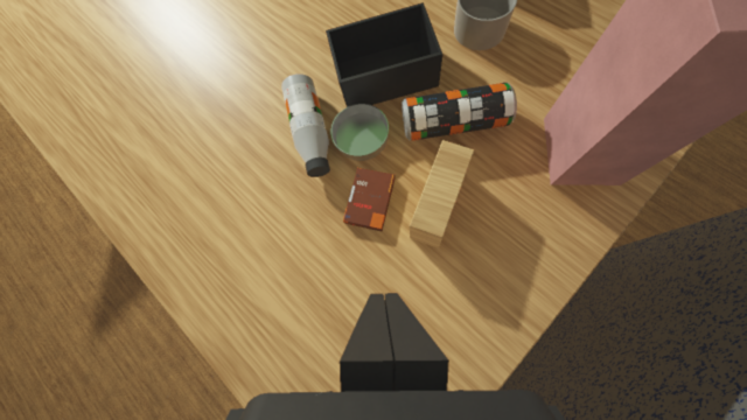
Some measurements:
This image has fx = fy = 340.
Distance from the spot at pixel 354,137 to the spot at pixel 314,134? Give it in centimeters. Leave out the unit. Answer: 6
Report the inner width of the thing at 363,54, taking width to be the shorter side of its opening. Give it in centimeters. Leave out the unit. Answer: 8
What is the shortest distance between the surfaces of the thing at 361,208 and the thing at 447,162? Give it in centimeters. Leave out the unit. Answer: 3
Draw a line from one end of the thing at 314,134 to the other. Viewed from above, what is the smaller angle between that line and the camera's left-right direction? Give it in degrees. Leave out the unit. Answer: 75
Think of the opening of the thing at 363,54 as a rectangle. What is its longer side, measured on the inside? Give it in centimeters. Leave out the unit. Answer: 12
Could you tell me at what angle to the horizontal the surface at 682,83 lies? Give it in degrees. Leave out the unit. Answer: 90
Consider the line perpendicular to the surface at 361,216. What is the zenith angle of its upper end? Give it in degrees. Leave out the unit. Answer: 0
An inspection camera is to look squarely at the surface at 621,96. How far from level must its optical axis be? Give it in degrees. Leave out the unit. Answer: 0
